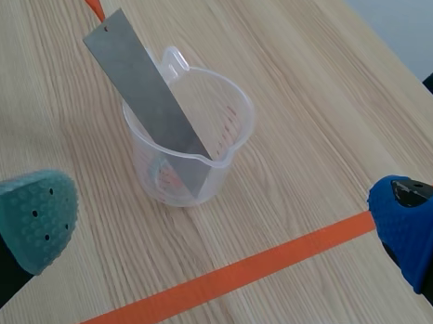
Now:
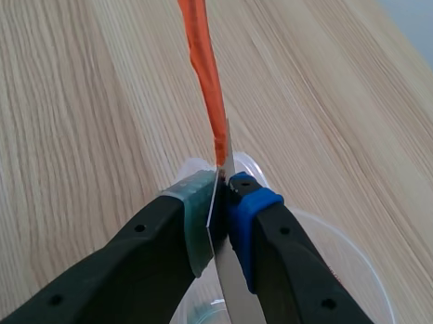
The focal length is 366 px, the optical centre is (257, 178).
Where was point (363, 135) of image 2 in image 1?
[295, 66]
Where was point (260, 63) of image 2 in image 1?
[215, 22]
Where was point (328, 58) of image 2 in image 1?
[271, 17]
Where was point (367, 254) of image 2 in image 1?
[288, 136]
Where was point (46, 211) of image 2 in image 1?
[68, 103]
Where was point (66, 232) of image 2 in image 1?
[80, 114]
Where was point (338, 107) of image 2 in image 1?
[276, 48]
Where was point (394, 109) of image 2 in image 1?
[324, 50]
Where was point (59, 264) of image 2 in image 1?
[77, 129]
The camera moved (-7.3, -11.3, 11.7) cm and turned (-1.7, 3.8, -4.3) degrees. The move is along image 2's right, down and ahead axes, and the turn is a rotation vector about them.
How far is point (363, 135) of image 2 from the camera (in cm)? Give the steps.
Same point in image 1: (295, 66)
Lens distortion: small
Without the rotation = (295, 66) rotated by (1.7, -3.8, 4.3) degrees = (280, 57)
Shift in x = 280 - 363 = -83 px
Pixels from centre = 280 - 257 = 23 px
Depth = (focal length * move right - pixels from centre * move ahead) / shift = (366 * (-7.3) - 23 * 11.7) / (-83) = (-2671.8 - 269.1) / (-83) = -2940.9 / (-83) = 35.4 cm
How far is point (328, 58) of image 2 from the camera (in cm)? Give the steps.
Same point in image 1: (271, 17)
Lens distortion: small
Without the rotation = (271, 17) rotated by (1.7, -3.8, 4.3) degrees = (259, 5)
Shift in x = 259 - 328 = -69 px
Pixels from centre = 259 - 257 = 2 px
Depth = (focal length * move right - pixels from centre * move ahead) / shift = (366 * (-7.3) - 2 * 11.7) / (-69) = (-2671.8 - 23.4) / (-69) = -2695.2 / (-69) = 39.1 cm
